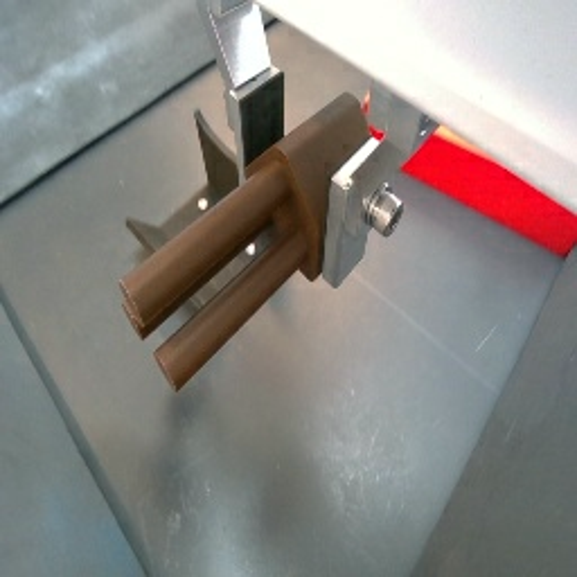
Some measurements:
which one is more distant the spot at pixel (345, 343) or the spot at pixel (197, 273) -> The spot at pixel (345, 343) is the farther one.
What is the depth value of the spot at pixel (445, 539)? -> Around 0.223 m.
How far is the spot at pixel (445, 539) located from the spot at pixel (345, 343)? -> 0.130 m
